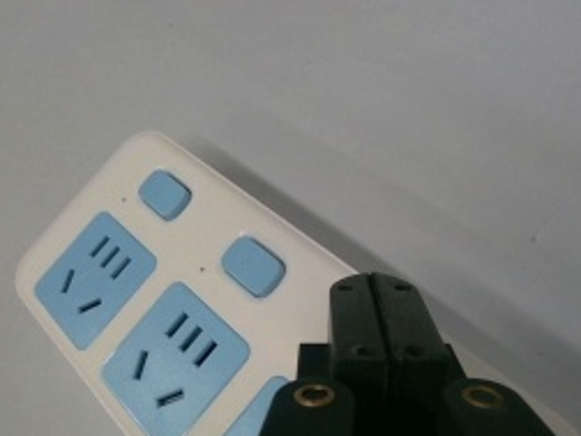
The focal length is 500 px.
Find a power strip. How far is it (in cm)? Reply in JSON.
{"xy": [174, 282], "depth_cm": 13.9}
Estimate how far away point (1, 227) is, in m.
0.218
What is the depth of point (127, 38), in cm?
23.5
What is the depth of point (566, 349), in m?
0.128
